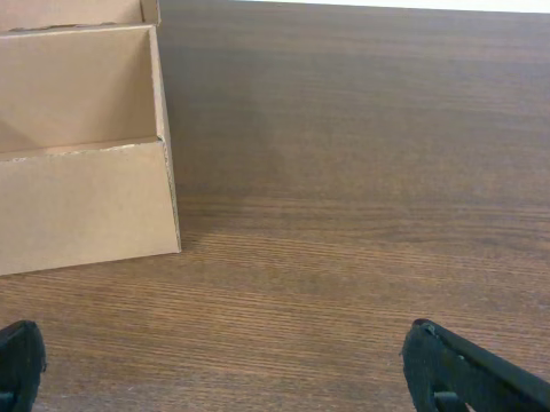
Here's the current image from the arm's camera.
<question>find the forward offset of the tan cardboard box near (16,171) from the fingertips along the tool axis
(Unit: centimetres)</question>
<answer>Still 10.3 cm.</answer>
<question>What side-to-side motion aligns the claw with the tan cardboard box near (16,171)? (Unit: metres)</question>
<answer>About 0.105 m left.</answer>
